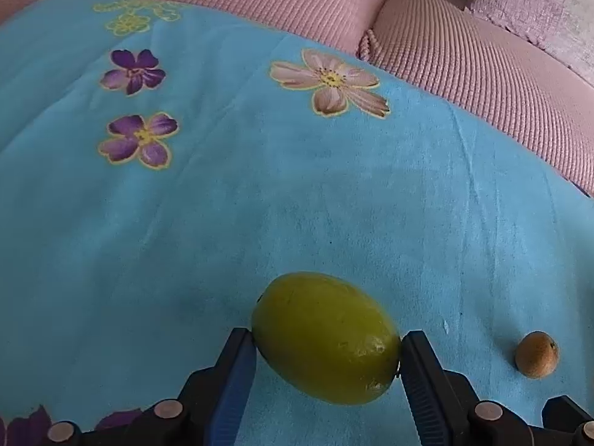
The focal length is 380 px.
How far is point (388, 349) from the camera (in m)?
0.107
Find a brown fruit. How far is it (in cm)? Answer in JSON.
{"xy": [537, 356], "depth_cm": 16.3}
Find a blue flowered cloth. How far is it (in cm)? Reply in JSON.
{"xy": [56, 239], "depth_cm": 13.1}
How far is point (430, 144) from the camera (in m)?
0.250
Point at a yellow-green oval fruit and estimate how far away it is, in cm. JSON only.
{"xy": [322, 333], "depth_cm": 10.3}
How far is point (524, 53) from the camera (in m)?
0.482
